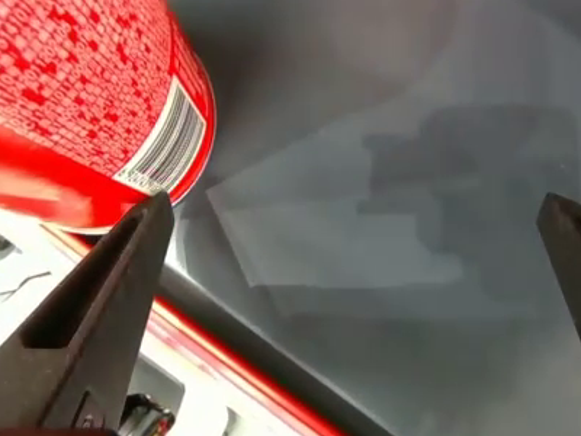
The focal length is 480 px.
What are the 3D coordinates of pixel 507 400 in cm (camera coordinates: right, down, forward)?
(6.5, 5.4, 13.8)

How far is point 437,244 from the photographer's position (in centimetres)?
14.2

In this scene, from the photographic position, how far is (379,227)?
142mm

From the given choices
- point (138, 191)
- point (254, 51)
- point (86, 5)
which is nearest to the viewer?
point (86, 5)

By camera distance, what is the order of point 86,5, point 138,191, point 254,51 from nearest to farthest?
point 86,5 < point 138,191 < point 254,51

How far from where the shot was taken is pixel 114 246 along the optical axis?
10.3cm

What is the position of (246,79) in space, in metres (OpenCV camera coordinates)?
(-0.013, -0.042, 0.147)

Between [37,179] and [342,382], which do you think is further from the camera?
[342,382]

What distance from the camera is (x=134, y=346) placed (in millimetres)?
102

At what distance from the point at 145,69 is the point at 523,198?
0.372 ft

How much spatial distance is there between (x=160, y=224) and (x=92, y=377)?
0.159 feet

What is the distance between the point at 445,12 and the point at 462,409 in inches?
4.81

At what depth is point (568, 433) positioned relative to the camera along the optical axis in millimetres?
137

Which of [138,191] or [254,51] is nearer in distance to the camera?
[138,191]

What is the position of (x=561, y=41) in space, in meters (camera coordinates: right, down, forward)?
(0.087, -0.057, 0.149)

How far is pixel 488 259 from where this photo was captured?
142 mm

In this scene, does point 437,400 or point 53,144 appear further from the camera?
point 437,400

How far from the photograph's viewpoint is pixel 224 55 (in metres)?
0.147

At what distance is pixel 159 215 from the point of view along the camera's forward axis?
0.122 metres

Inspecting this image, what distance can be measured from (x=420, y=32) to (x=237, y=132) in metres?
0.065

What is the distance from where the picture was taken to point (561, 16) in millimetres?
150

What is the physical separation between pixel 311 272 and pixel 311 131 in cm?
4.2

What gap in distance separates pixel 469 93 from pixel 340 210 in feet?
0.181
